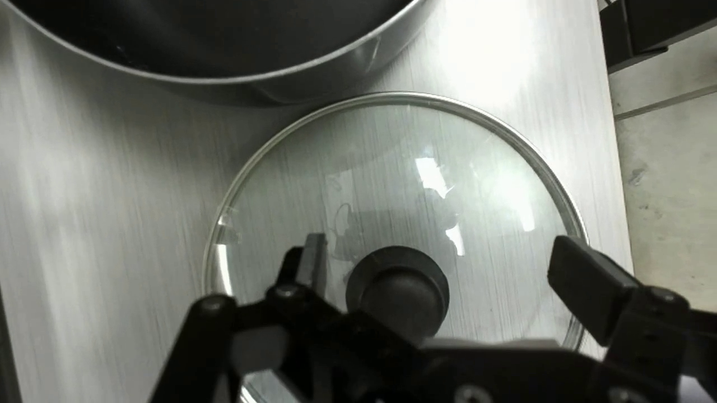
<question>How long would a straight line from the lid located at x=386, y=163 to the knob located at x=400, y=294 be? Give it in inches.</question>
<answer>About 3.7 inches.</answer>
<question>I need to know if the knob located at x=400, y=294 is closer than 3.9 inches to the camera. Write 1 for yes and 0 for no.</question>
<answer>0</answer>
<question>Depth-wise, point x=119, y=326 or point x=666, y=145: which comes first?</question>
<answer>Point x=119, y=326, I think.</answer>
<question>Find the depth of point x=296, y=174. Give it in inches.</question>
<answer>10.8 inches, roughly.</answer>
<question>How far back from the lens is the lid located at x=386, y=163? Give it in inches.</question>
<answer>It's 10.7 inches away.</answer>
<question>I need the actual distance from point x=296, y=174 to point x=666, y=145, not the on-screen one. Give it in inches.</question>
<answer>That's roughly 48.6 inches.</answer>
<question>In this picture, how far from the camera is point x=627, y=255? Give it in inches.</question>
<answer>About 10.5 inches from the camera.</answer>
